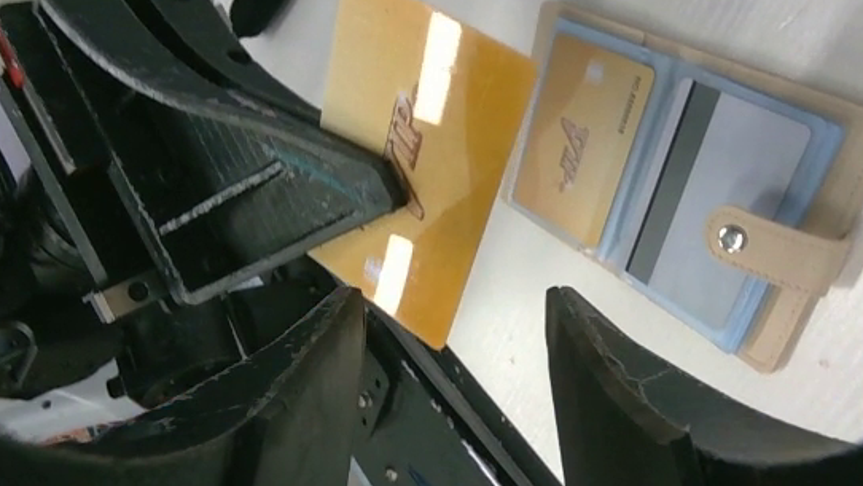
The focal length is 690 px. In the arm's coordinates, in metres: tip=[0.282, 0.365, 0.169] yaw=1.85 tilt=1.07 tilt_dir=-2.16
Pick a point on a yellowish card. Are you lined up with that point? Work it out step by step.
Yellowish card: at (596, 83)
Going straight down, the gripper lands at: (747, 232)
Error right in the picture: about -0.081 m
Error up in the picture: about 0.052 m
Picture right, in the arm's axes = (cos(yaw), sin(yaw)) = (cos(1.85), sin(1.85)) = (-0.276, 0.961)
Picture up, in the arm's axes = (-sin(yaw), cos(yaw)) = (-0.961, -0.276)
Move = error right * picture right + error up * picture up = -0.081 * (-0.276, 0.961) + 0.052 * (-0.961, -0.276) = (-0.028, -0.092) m
Goal = tip + move = (0.282, 0.365) + (-0.028, -0.092) = (0.254, 0.273) m
Length of the move = sqrt((-0.028)^2 + (-0.092)^2) = 0.096 m
Lined up (within 0.02 m)? 0.096 >= 0.02, so no
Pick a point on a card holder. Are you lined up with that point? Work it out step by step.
Card holder: at (793, 257)
Going straight down, the gripper lands at: (747, 232)
Error right in the picture: about 0.014 m
Error up in the picture: about -0.007 m
Picture right, in the arm's axes = (cos(yaw), sin(yaw)) = (cos(1.85), sin(1.85)) = (-0.276, 0.961)
Picture up, in the arm's axes = (-sin(yaw), cos(yaw)) = (-0.961, -0.276)
Move = error right * picture right + error up * picture up = 0.014 * (-0.276, 0.961) + (-0.007) * (-0.961, -0.276) = (0.003, 0.015) m
Goal = tip + move = (0.282, 0.365) + (0.003, 0.015) = (0.285, 0.380) m
Length of the move = sqrt(0.003^2 + 0.015^2) = 0.015 m
Lined up (within 0.02 m)? 0.015 < 0.02, so yes
